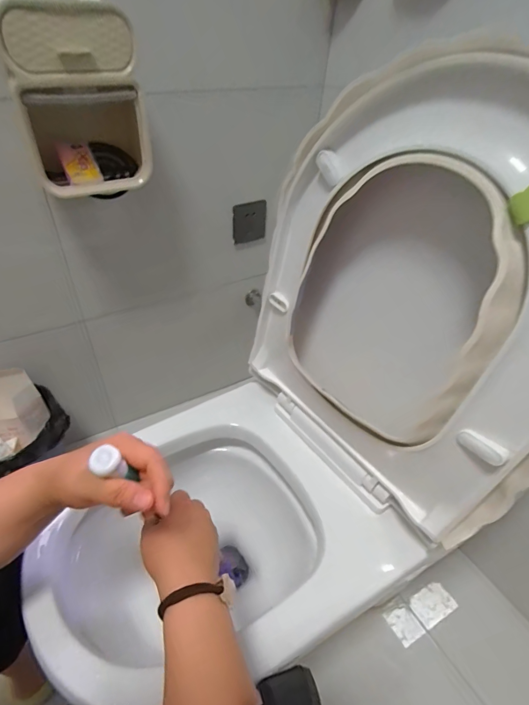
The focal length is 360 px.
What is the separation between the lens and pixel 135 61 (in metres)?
0.50

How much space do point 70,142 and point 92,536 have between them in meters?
0.62

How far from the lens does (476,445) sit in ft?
1.17

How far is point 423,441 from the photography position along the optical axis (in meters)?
0.39

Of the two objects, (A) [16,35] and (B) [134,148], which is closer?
(A) [16,35]

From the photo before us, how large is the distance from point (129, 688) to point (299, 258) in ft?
1.70

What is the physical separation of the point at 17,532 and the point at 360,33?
920 mm

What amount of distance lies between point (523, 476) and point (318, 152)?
1.220 ft

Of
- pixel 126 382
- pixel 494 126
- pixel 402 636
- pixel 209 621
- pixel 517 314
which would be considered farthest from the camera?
pixel 126 382

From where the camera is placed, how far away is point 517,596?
1.23 m

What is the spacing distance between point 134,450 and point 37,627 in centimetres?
24.9

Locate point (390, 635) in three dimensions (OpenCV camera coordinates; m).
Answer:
(0.247, 0.570, 0.734)

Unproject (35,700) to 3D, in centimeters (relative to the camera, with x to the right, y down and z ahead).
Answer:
(-40.3, 61.4, 57.3)

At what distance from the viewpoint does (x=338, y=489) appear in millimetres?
534

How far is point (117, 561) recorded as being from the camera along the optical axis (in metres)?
0.54

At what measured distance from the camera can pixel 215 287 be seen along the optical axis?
38.43 inches

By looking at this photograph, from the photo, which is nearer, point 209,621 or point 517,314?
point 209,621

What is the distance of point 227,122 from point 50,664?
2.827ft

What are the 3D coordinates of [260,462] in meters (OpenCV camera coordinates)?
(-0.010, 0.187, 0.605)

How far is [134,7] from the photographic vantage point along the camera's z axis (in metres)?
0.46

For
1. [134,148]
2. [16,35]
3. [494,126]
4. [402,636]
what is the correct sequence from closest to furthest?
[494,126], [16,35], [134,148], [402,636]

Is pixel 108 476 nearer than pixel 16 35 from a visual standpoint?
Yes

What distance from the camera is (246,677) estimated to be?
23.2cm
